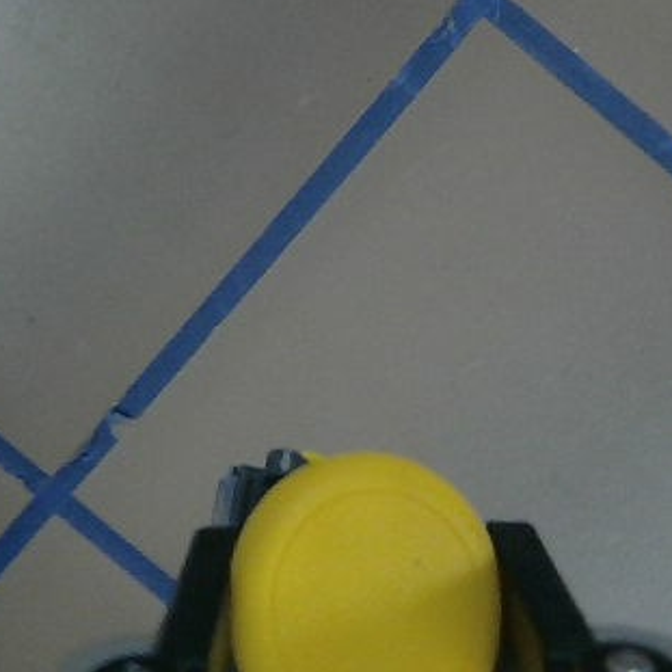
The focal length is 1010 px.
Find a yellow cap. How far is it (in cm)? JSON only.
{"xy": [364, 565], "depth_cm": 14.3}
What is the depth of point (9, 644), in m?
0.396
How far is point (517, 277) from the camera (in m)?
0.354
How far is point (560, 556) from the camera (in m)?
0.368
